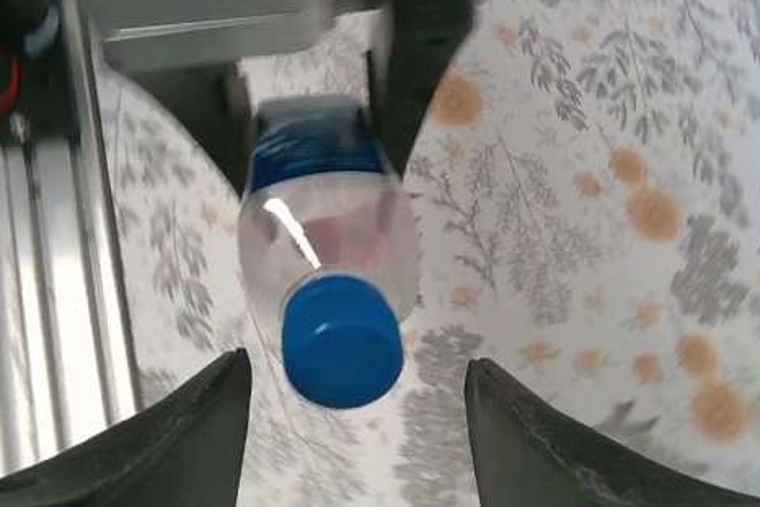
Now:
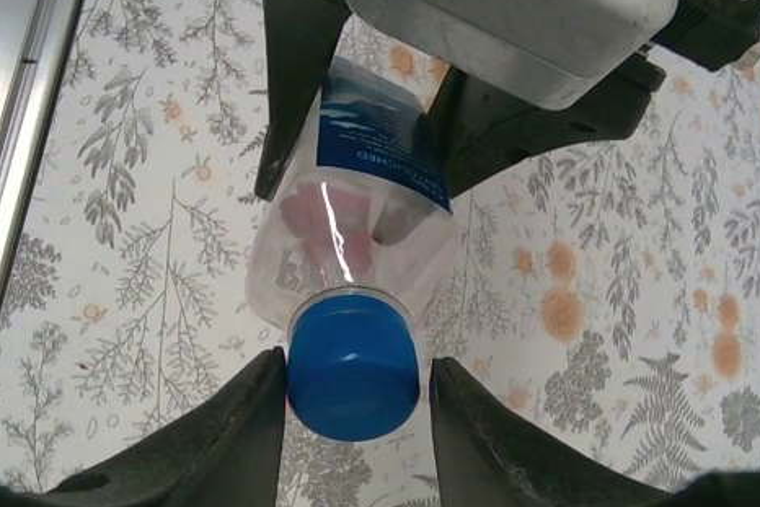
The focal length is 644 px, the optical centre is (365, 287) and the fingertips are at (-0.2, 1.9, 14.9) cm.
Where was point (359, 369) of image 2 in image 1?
[334, 335]
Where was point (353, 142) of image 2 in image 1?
[281, 160]
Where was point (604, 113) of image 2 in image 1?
[435, 20]
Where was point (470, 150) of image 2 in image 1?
[387, 113]
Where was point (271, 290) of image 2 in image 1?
[264, 305]
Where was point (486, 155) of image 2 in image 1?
[401, 109]
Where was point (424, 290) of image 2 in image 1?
[390, 252]
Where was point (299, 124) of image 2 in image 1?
[245, 169]
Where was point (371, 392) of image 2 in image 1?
[353, 356]
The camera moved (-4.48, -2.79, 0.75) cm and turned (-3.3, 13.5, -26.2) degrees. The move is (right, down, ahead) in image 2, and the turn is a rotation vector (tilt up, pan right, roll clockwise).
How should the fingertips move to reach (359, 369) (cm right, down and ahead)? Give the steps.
In image 1: (334, 335)
Lens distortion: small
Corrected for the turn = (334, 335) rotated by (3.3, -13.5, 26.2) degrees = (172, 246)
Shift in x = 172 - 359 = -187 px
Pixels from centre = 172 - 365 = -193 px
Depth = (focal length * move right - pixels from centre * move ahead) / shift = (644 * (-4.48) - (-193) * 0.75) / (-187) = (-2885.12 - (-144.75)) / (-187) = -2740.37 / (-187) = 14.7 cm
Right of the camera = (x - centre x) * depth / focal length = (359 - 365) * 14.7 / 644 = -0.1 cm
Down from the camera = (y - centre y) * depth / focal length = (369 - 287) * 14.7 / 644 = 1.9 cm
From the fingertips = (right, down, depth) - fingertips = (-0.1, 1.9, 14.7) - (-0.2, 1.9, 14.9) = (0.1, 0.0, -0.2) cm
Between the fingers? yes
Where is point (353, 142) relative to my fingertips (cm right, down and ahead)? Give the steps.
In image 1: (281, 160)
Lens distortion: small
Corrected for the turn = (281, 160) rotated by (3.3, -13.5, 26.2) degrees = (202, 54)
Shift in x = 202 - 353 = -151 px
Pixels from centre = 202 - 365 = -163 px
Depth = (focal length * move right - pixels from centre * move ahead) / shift = (644 * (-4.48) - (-163) * 0.75) / (-151) = (-2885.12 - (-122.25)) / (-151) = -2762.87 / (-151) = 18.3 cm
Right of the camera = (x - centre x) * depth / focal length = (353 - 365) * 18.3 / 644 = -0.3 cm
Down from the camera = (y - centre y) * depth / focal length = (142 - 287) * 18.3 / 644 = -4.1 cm
From the fingertips = (right, down, depth) - fingertips = (-0.3, -4.1, 18.3) - (-0.2, 1.9, 14.9) = (-0.1, -6.0, 3.4) cm
Between the fingers? no
